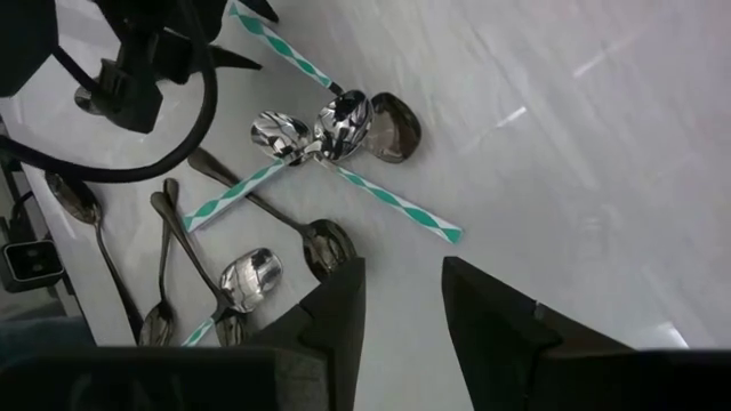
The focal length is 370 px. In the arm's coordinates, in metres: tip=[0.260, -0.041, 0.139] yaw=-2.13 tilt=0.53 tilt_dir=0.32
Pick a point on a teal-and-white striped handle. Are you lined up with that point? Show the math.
Teal-and-white striped handle: at (430, 222)
Spot straight below the gripper: (475, 230)
Error right in the picture ~ -0.028 m
Error up in the picture ~ 0.005 m
Picture right, in the arm's axes = (cos(yaw), sin(yaw)) = (cos(-2.13), sin(-2.13)) = (-0.531, -0.848)
Picture up, in the arm's axes = (-sin(yaw), cos(yaw)) = (0.848, -0.531)
Move = error right * picture right + error up * picture up = -0.028 * (-0.531, -0.848) + 0.005 * (0.848, -0.531) = (0.019, 0.021) m
Goal = tip + move = (0.260, -0.041) + (0.019, 0.021) = (0.279, -0.020) m
Length of the move = sqrt(0.019**2 + 0.021**2) = 0.028 m
Lined up (within 0.02 m)? 0.028 >= 0.02, so no
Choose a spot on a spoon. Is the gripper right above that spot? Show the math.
Spoon: at (72, 192)
Spot straight below the gripper: (475, 230)
Error right in the picture ~ -0.383 m
Error up in the picture ~ 0.024 m
Picture right, in the arm's axes = (cos(yaw), sin(yaw)) = (cos(-2.13), sin(-2.13)) = (-0.531, -0.848)
Picture up, in the arm's axes = (-sin(yaw), cos(yaw)) = (0.848, -0.531)
Move = error right * picture right + error up * picture up = -0.383 * (-0.531, -0.848) + 0.024 * (0.848, -0.531) = (0.224, 0.312) m
Goal = tip + move = (0.260, -0.041) + (0.224, 0.312) = (0.484, 0.271) m
Length of the move = sqrt(0.224**2 + 0.312**2) = 0.384 m
Lined up (within 0.02 m)? 0.384 >= 0.02, so no
